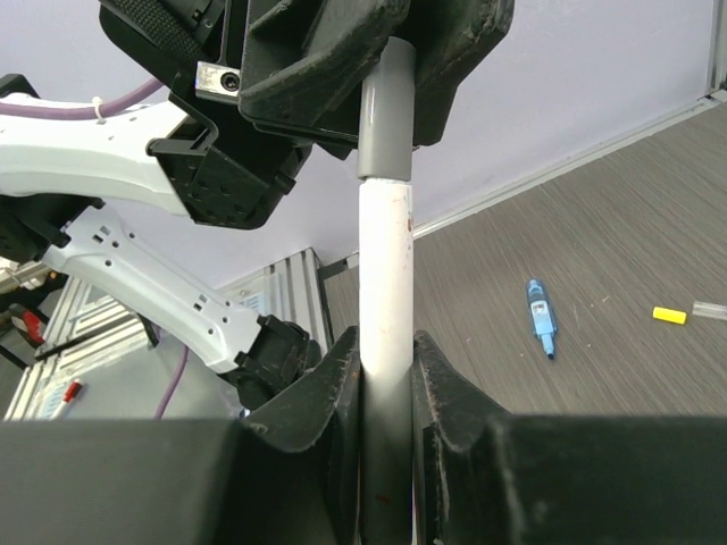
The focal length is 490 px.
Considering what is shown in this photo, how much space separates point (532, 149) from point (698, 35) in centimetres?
29.2

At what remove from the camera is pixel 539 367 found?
52.8 cm

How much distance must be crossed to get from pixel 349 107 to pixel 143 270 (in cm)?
37.5

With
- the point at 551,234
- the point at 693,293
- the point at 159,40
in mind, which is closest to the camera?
the point at 159,40

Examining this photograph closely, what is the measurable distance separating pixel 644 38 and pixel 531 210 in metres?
0.32

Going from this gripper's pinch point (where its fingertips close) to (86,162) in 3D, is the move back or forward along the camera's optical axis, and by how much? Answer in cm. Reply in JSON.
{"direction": "forward", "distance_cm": 17.4}

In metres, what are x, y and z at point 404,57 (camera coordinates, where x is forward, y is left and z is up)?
(0.110, -0.009, 0.048)

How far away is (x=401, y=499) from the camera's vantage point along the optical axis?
0.337ft

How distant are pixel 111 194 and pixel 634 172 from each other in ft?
2.13

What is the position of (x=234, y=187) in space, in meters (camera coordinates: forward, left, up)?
(0.274, 0.070, 0.046)

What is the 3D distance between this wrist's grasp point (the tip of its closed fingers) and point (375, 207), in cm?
5.2

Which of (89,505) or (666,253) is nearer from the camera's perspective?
(89,505)

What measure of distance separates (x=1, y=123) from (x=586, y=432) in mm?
418

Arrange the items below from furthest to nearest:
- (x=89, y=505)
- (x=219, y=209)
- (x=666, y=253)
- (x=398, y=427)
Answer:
(x=666, y=253)
(x=219, y=209)
(x=398, y=427)
(x=89, y=505)

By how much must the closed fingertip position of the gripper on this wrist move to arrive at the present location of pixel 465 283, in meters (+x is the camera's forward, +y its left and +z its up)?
(0.509, -0.132, 0.005)

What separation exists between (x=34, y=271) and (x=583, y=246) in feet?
3.94

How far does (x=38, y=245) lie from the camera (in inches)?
16.33

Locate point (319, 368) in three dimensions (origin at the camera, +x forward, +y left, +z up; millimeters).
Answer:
(109, 9, -21)

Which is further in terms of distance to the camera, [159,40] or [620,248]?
[620,248]

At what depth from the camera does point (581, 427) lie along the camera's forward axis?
3.2 cm

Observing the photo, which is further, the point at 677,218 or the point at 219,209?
the point at 677,218

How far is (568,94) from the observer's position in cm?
74.6

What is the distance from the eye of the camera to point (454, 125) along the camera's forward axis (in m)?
0.75

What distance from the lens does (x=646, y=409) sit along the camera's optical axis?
0.45m

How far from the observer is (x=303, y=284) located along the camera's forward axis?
0.79 meters

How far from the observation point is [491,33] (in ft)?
0.29

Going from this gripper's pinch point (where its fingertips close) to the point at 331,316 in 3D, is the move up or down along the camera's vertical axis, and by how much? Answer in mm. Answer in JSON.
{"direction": "down", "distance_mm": 44}
